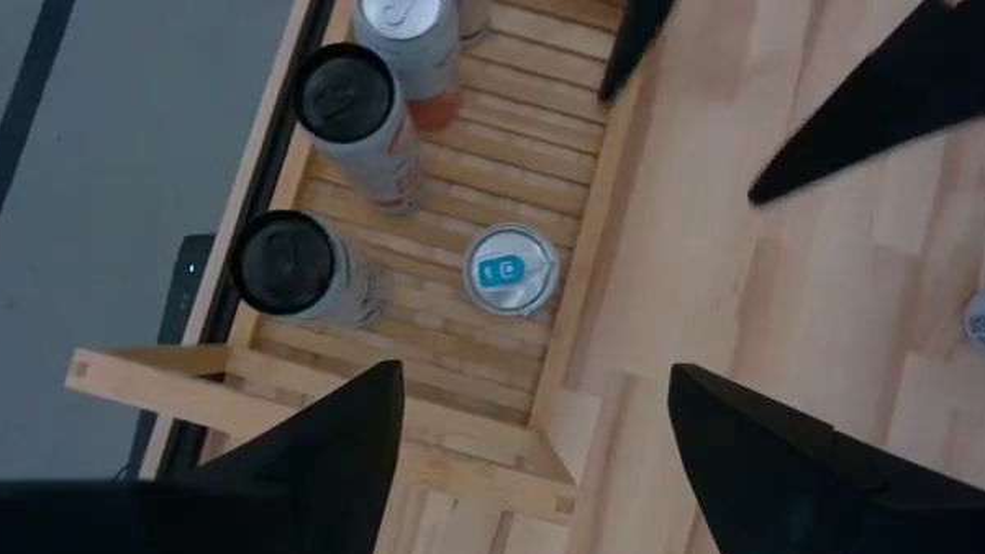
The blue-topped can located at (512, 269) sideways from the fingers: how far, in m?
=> left by 0.005 m
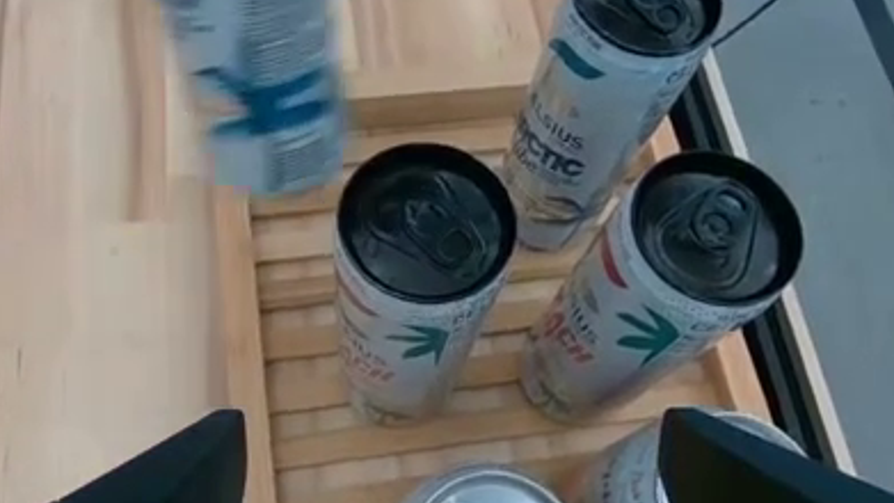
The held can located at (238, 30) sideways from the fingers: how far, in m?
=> left by 0.057 m
